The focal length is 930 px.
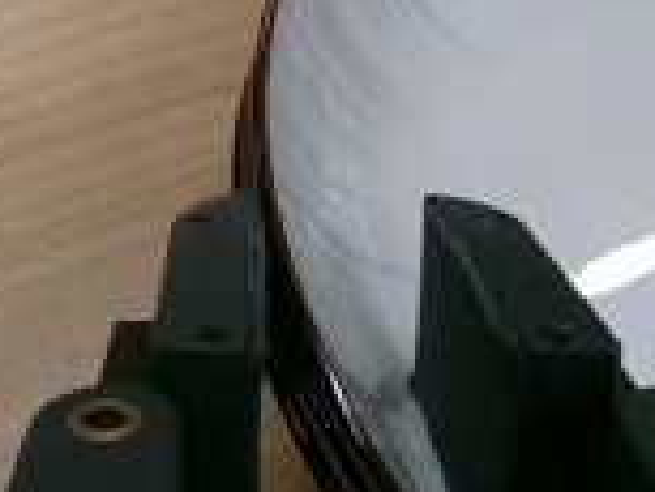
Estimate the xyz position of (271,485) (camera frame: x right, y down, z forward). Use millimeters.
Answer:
(-8, 31, 123)

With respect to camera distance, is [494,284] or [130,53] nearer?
[494,284]

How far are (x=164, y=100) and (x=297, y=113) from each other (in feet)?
0.158

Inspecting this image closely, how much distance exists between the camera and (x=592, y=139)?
0.566 feet

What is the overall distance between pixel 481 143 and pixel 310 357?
3.38 inches

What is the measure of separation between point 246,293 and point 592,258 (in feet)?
0.312

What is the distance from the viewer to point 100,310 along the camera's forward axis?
5.61 inches

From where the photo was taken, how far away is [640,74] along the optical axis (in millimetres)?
182

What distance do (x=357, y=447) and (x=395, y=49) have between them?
0.295 ft

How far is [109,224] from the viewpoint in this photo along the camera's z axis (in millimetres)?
151

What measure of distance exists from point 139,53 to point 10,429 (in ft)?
0.253

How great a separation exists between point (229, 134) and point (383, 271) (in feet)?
0.157

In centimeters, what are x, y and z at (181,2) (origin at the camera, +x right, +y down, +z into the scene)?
(-2.9, -4.9, 18.3)

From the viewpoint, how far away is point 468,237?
8.8 centimetres

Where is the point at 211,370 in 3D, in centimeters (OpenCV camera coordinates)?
(-0.9, 0.9, 7.0)

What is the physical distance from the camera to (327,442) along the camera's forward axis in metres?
0.088

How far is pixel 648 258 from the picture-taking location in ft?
0.527

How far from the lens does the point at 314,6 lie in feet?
0.439

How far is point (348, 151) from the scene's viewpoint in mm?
141
